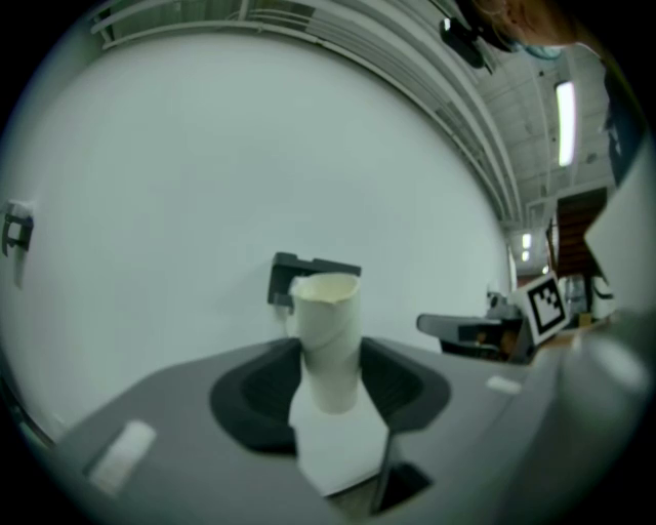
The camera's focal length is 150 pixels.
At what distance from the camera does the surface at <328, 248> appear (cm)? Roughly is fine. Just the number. 38
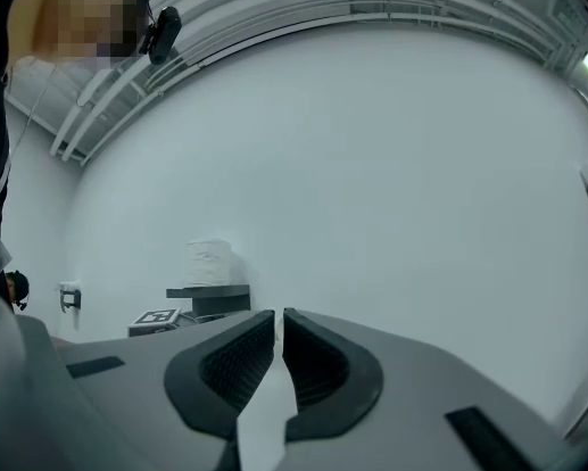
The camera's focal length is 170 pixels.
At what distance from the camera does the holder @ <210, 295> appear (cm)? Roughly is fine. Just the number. 29
